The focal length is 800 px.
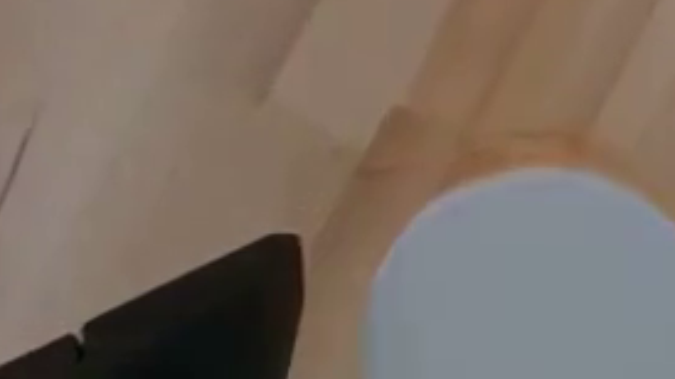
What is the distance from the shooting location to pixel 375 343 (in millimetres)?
94

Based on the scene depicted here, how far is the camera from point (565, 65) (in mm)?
147

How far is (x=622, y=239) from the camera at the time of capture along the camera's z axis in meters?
0.086

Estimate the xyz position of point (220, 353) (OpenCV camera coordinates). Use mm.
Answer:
(-11, 17, 88)

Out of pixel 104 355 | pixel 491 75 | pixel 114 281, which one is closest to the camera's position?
pixel 104 355

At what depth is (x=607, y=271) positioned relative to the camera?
87 mm

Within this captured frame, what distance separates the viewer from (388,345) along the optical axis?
9.3 centimetres

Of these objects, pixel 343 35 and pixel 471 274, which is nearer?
pixel 471 274

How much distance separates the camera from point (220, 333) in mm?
88

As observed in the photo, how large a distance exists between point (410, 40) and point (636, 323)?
8.1cm

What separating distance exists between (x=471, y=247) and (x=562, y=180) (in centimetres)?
1.3

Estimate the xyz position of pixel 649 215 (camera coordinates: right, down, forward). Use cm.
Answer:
(3.4, 0.3, 8.4)

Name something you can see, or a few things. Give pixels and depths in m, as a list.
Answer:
- white cap (545, 340): 0.090 m

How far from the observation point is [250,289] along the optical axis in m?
0.094

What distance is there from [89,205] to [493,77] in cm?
8.5

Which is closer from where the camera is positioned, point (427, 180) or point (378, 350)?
point (378, 350)

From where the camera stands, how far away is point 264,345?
0.323 feet
